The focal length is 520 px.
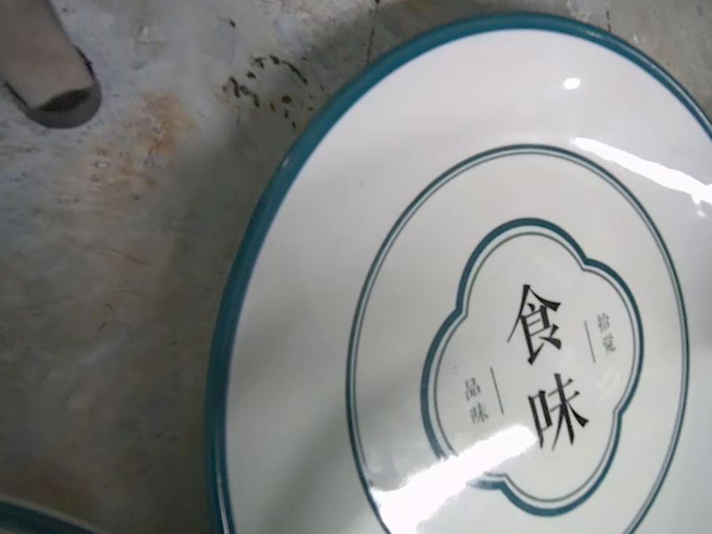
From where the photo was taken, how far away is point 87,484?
0.13 metres

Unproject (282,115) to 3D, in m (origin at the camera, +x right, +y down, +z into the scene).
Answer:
(-0.018, -0.037, 0.142)

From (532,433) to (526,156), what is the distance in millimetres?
81

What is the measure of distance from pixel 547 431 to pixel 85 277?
0.13 m

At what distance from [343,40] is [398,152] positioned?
0.116ft

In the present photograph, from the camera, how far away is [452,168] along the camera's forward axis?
0.481ft

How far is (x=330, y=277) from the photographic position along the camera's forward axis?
0.441ft

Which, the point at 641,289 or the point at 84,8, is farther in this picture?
the point at 641,289

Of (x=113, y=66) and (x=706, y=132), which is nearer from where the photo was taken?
(x=113, y=66)

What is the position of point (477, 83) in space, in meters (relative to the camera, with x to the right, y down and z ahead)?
(0.035, -0.048, 0.142)

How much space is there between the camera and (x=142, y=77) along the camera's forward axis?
13.3 cm

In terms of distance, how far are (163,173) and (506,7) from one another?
4.54 inches

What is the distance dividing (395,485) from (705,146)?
0.15 m

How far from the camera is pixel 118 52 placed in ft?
0.43

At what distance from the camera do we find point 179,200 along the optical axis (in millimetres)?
135

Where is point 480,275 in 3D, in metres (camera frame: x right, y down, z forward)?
(0.038, 0.002, 0.153)

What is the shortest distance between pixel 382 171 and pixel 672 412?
0.438 feet

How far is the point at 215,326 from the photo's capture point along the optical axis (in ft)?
0.41

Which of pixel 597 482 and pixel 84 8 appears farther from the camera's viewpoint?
pixel 597 482

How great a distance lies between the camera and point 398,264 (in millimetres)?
144

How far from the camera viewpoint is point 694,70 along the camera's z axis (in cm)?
19.2
